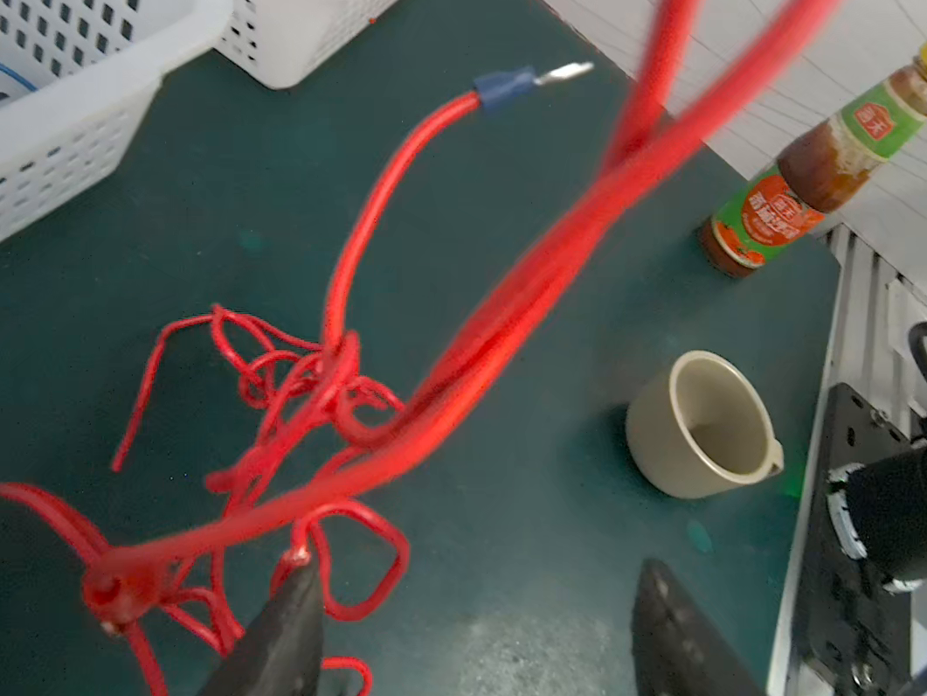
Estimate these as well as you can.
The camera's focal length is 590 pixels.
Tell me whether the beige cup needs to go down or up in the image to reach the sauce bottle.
up

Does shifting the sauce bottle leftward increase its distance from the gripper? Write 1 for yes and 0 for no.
0

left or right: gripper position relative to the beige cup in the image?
left

